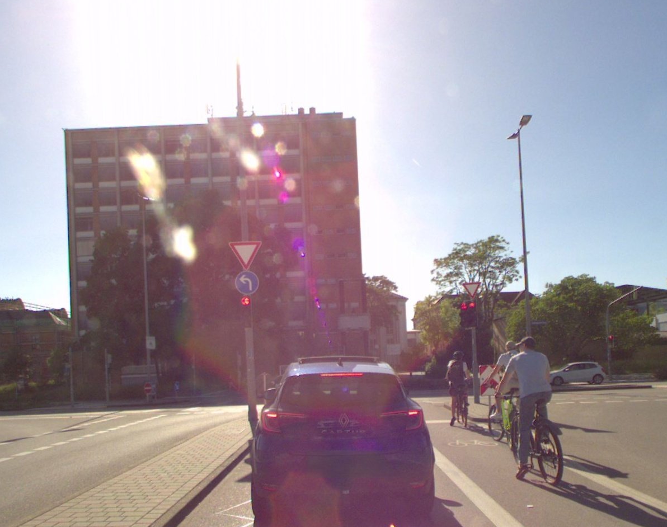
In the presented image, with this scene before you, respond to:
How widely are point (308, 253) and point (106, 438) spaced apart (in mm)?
69275

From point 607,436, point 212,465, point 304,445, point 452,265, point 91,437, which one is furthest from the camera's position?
point 452,265

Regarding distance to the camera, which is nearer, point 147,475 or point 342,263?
point 147,475

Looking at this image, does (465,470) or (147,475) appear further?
(465,470)

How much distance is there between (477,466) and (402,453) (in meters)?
3.17

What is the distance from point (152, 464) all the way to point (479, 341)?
3369 centimetres

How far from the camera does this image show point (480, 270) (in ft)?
233

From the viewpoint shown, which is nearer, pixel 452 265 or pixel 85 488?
pixel 85 488

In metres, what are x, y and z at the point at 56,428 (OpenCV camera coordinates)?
(-8.38, 4.89, 15.72)

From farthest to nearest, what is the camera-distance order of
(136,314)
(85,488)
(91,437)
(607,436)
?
(136,314) > (91,437) > (607,436) > (85,488)

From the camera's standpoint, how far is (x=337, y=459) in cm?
478

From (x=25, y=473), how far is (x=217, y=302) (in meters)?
43.3

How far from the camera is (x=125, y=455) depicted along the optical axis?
910 cm

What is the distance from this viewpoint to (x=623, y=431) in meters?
10.5

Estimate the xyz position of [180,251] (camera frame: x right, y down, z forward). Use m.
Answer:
(-14.29, -0.93, 51.27)

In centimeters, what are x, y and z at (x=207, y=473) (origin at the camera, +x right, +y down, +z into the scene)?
(-165, 267, 669)

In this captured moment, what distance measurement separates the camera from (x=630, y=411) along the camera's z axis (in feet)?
45.3

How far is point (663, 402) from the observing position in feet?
50.0

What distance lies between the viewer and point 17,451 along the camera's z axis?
10780 mm

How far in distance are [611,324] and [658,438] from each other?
3118 cm

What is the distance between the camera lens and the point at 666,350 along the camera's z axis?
2160 inches

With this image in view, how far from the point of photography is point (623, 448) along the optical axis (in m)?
8.55

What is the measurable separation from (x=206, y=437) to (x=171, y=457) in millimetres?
2453
